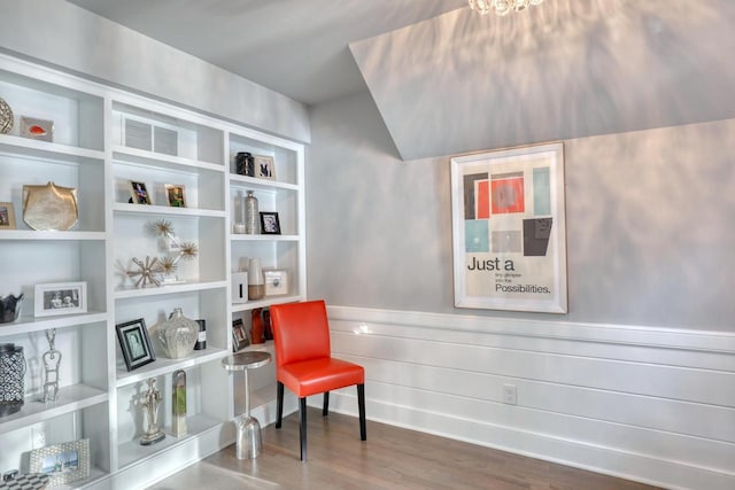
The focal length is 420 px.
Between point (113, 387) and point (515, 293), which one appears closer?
point (113, 387)

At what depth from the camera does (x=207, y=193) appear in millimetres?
2945

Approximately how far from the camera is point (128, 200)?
2.59 meters

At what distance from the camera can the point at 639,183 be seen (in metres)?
2.32

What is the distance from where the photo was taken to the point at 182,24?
7.49 feet

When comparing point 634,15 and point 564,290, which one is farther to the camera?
point 564,290

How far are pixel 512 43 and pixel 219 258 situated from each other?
7.36 ft

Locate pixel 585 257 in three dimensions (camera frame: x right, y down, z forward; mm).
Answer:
(1285, 75, 2479)

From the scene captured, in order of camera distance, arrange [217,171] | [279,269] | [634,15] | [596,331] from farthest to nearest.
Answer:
[279,269], [217,171], [596,331], [634,15]

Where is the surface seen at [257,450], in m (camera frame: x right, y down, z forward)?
(-0.70, 1.31, 2.68)

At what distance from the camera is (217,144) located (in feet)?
9.48

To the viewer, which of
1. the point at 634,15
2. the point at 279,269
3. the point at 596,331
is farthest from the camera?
the point at 279,269

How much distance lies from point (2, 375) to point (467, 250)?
256cm

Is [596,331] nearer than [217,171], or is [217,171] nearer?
[596,331]

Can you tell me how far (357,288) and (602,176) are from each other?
1870mm

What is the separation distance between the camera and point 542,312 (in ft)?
8.48

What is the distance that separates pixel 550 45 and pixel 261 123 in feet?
6.51

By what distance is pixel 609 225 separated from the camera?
94.7 inches

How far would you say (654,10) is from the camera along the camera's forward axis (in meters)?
1.92

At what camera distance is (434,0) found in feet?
6.95

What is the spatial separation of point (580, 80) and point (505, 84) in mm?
387

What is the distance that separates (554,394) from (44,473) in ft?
9.10

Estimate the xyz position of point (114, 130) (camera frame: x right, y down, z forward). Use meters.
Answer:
(-1.52, -0.69, 2.51)
